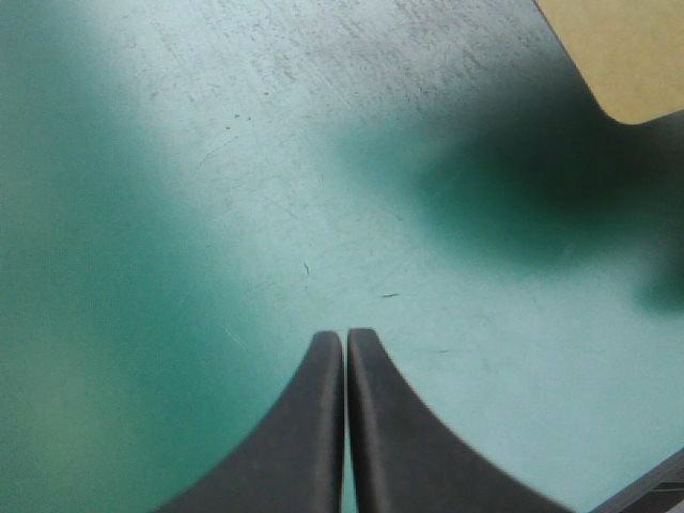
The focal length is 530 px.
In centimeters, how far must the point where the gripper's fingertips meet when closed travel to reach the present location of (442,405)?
14.4

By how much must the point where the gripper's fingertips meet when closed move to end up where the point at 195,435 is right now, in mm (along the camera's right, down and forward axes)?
(-70, 67, 134)

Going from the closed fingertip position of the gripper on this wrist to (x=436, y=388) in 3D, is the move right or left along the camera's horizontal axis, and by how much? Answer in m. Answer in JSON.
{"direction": "right", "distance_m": 0.045}

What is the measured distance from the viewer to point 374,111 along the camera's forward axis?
14.73 inches

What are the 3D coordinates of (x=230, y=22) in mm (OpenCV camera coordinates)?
(-95, -183, 468)

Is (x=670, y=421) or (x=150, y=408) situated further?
(x=150, y=408)

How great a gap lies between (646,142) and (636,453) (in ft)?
0.617

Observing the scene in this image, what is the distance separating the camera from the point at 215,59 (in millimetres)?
438

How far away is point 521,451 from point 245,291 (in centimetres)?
16.0

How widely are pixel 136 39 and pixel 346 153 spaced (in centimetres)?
25.0

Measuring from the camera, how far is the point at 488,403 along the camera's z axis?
0.244 m

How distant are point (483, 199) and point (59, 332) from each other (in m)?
0.255

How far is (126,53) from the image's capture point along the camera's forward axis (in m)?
0.461

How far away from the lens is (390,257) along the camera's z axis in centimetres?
29.8

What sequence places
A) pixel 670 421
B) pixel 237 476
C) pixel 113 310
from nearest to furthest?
pixel 237 476 < pixel 670 421 < pixel 113 310

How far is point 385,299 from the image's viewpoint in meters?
0.283

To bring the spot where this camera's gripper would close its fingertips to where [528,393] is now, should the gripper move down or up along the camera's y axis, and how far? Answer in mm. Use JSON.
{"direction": "down", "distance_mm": 44}

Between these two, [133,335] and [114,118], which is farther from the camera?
[114,118]

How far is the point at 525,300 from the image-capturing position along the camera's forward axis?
272 mm

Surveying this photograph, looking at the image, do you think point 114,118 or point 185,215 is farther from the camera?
point 114,118

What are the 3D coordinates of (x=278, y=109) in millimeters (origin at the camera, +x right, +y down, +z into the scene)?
(-44, -89, 389)

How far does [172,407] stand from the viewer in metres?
0.263

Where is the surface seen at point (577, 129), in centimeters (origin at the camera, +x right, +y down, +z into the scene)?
(15.2, -6.4, 33.8)

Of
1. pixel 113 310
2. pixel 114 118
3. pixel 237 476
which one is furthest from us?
pixel 114 118

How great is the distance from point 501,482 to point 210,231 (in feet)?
0.932

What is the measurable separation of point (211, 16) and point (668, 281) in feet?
1.354

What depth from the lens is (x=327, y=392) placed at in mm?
88
